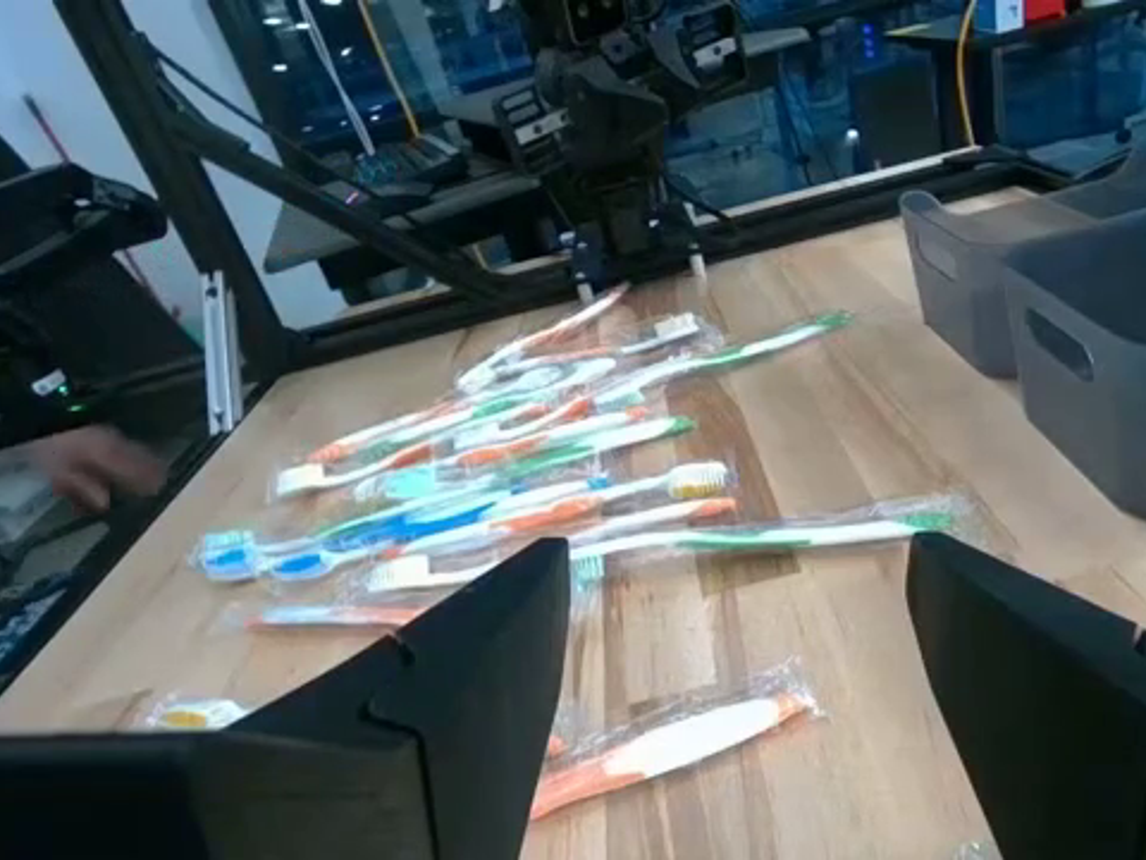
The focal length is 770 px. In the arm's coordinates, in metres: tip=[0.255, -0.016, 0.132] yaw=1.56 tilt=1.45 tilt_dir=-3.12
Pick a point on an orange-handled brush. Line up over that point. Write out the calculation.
Orange-handled brush: at (664, 744)
Spot straight below the gripper: below the image
Gap right in the image ≈ -0.048 m
Gap up in the image ≈ 0.095 m
Image right, in the arm's axes = (cos(yaw), sin(yaw)) = (cos(1.56), sin(1.56)) = (0.011, 1.000)
Image up, in the arm's axes = (-sin(yaw), cos(yaw)) = (-1.000, 0.011)
Move = gap right × image right + gap up × image up = -0.048 × (0.011, 1.000) + 0.095 × (-1.000, 0.011) = (-0.096, -0.047) m
New position = tip + move = (0.255, -0.016) + (-0.096, -0.047) = (0.159, -0.063) m
Distance to move = √((-0.096)² + (-0.047)²) = 0.107 m
Lined up before the move (within 0.02 m)? 0.107 ≥ 0.02, so no
